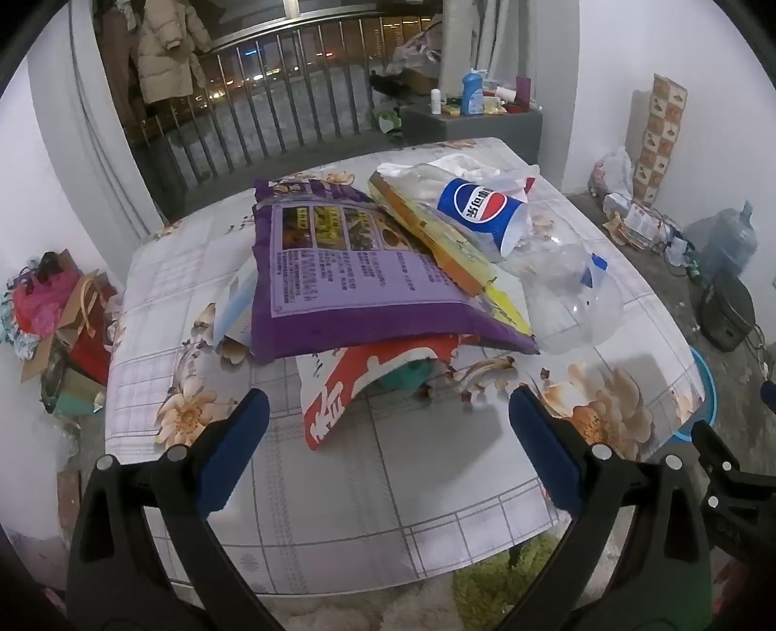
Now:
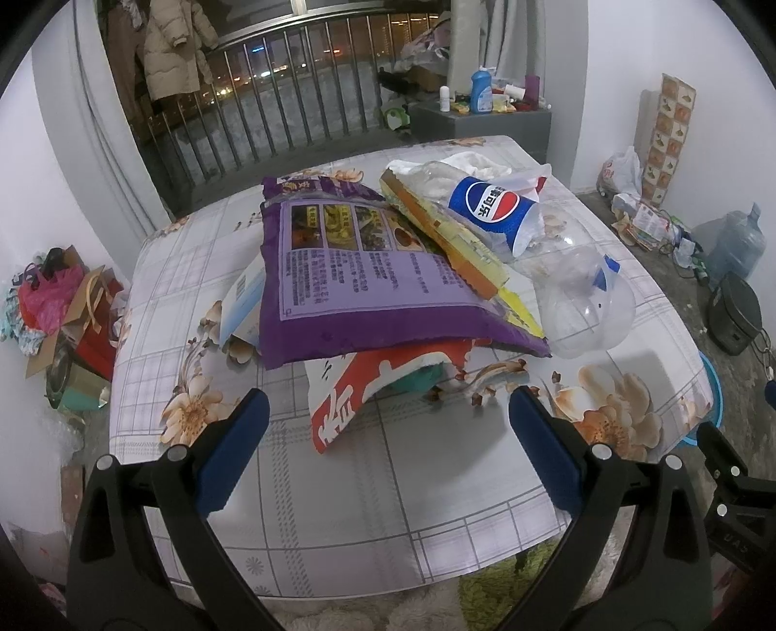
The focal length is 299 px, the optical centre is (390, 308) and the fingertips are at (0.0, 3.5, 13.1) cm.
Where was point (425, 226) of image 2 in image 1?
[412, 226]
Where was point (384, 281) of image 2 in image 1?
[372, 279]
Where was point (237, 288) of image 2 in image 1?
[230, 289]
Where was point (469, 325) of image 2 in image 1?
[455, 322]
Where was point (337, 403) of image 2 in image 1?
[328, 400]
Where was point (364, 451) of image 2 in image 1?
[357, 448]
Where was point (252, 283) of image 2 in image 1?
[245, 283]
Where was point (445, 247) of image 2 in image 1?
[432, 246]
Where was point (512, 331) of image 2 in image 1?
[498, 328]
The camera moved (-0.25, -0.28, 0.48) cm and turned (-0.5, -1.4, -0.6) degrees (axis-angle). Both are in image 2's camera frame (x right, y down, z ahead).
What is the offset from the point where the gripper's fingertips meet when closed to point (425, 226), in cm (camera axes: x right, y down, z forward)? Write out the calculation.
In image 1: (412, 226)
Lens distortion: small
Without the rotation = (412, 226) rotated by (0.5, 1.4, 0.6) degrees = (420, 223)
Parallax in x = 420 - 425 = -5 px, too small to triangulate
Estimated depth ≈ 16.5 cm
Right of the camera ≈ 2.0 cm
Down from the camera ≈ -4.7 cm
From the fingertips = (right, down, depth) - fingertips = (2.0, -4.7, 16.5) - (0.0, 3.5, 13.1) = (2.0, -8.2, 3.4) cm
Is that point where the fingertips would close? no
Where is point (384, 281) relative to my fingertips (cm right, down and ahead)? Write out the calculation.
In image 1: (372, 279)
Lens distortion: small
Without the rotation = (372, 279) rotated by (0.5, 1.4, 0.6) degrees = (380, 276)
Parallax in y = 276 - 281 = -5 px, too small to triangulate
Estimated depth ≈ 13.7 cm
Right of the camera = (x - centre x) · depth / focal length = (384 - 390) · 13.7 / 299 = -0.3 cm
Down from the camera = (y - centre y) · depth / focal length = (281 - 308) · 13.7 / 299 = -1.2 cm
From the fingertips = (right, down, depth) - fingertips = (-0.3, -1.2, 13.7) - (0.0, 3.5, 13.1) = (-0.3, -4.7, 0.6) cm
Is that point where the fingertips would close? no
